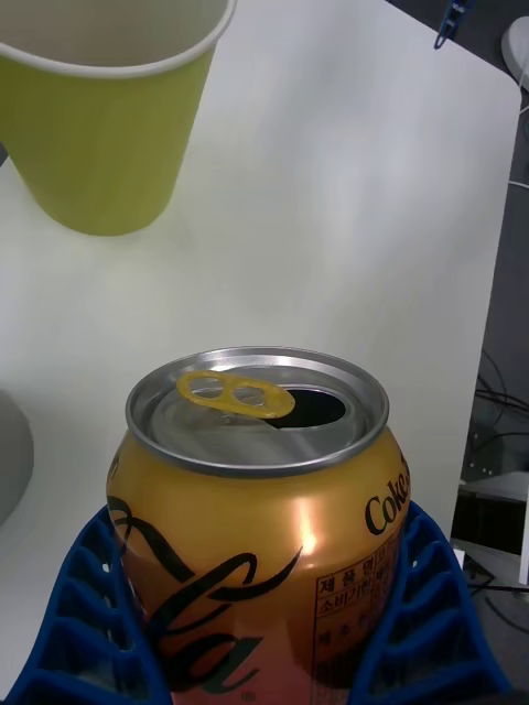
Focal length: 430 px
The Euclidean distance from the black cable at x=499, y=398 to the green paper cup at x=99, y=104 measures 1.655 m.
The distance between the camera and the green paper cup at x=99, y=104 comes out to 0.265 m.
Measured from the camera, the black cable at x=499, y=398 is 1.572 m away.
